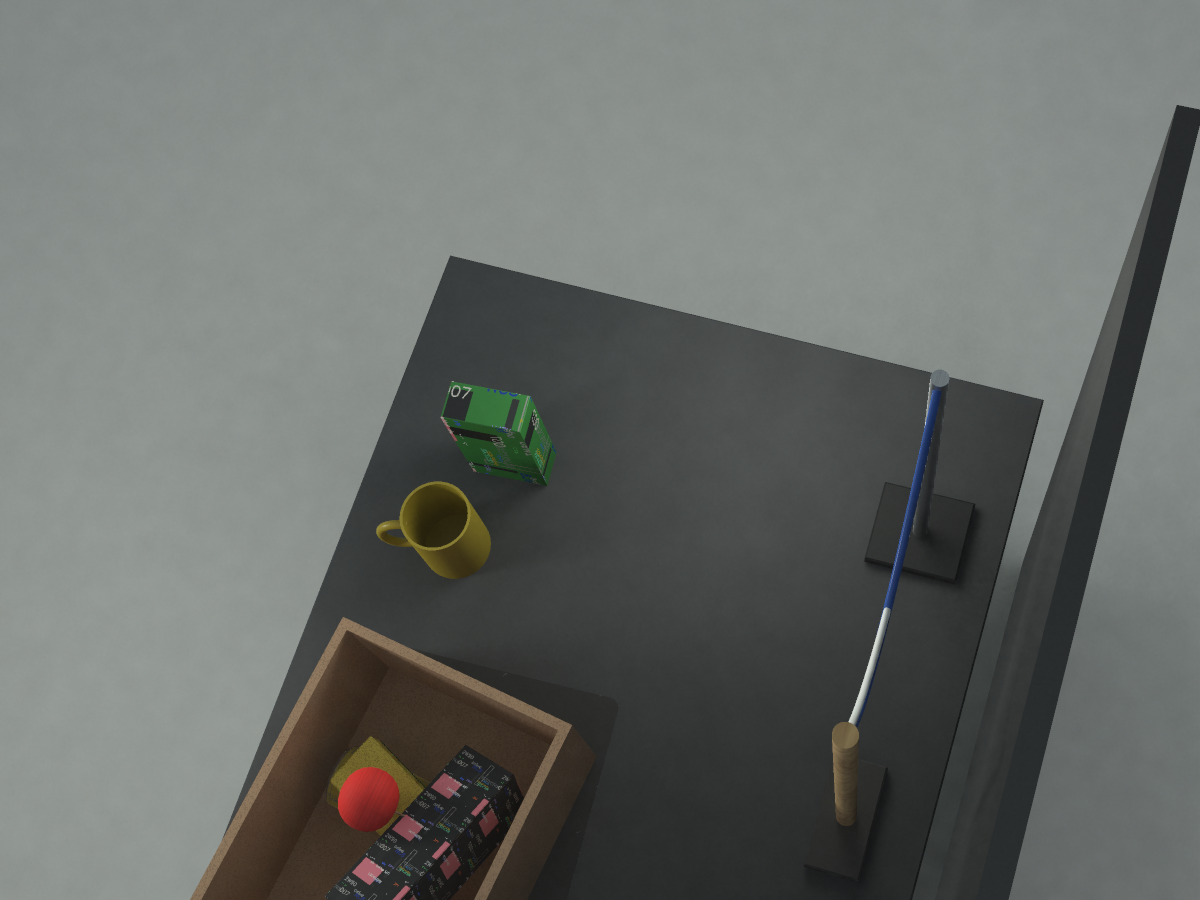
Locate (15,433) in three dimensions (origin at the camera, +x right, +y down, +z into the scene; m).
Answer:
(-0.946, -0.027, 2.716)

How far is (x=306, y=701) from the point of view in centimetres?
165.6

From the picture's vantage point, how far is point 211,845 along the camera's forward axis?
7.986 feet

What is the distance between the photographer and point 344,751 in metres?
1.804

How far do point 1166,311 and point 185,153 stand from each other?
1621mm

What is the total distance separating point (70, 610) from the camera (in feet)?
8.510

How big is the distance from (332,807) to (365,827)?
18.1 cm

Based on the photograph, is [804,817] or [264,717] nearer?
[804,817]

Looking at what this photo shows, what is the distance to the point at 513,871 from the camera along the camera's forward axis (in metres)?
1.622

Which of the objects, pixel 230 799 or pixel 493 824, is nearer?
pixel 493 824

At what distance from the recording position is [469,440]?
1.796 metres

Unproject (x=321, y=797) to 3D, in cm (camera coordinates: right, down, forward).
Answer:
(-29.7, 37.1, 179.1)

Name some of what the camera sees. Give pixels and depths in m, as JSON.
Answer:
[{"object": "mug", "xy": [439, 526], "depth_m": 1.880}]

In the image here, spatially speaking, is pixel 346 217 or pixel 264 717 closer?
pixel 264 717

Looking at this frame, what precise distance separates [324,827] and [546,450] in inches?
18.42

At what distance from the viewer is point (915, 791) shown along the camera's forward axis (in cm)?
171.2

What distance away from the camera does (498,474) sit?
1.888m

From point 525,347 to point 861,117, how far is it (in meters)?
1.001
